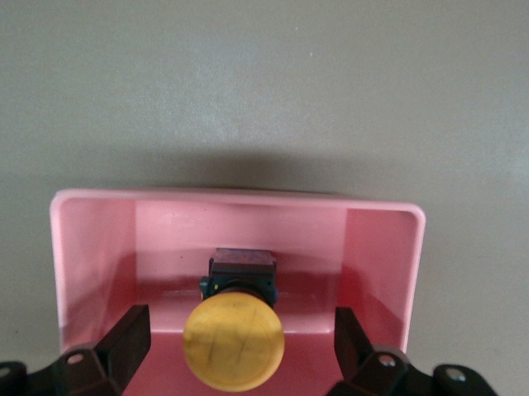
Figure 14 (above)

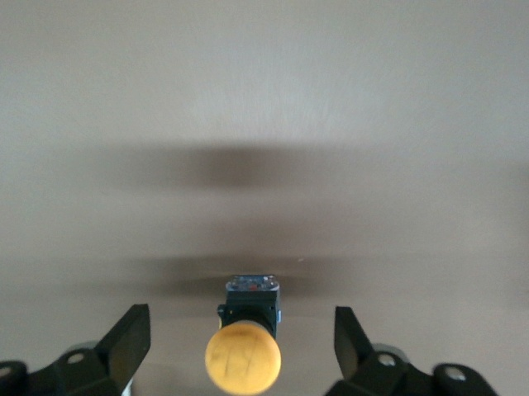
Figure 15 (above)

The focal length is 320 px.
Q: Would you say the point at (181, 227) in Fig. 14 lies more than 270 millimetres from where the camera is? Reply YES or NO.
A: NO.
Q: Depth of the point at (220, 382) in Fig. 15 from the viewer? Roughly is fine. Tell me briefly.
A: 155 millimetres or so.
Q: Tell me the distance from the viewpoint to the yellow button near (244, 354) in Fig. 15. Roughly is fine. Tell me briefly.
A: 153 millimetres or so.
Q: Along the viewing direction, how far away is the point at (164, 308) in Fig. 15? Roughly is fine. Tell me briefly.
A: 231 millimetres or so.
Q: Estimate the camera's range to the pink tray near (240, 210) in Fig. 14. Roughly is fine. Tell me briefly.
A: Depth: 189 millimetres.
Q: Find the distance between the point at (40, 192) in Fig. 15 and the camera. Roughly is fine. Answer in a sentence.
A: The point at (40, 192) in Fig. 15 sits about 215 millimetres away.
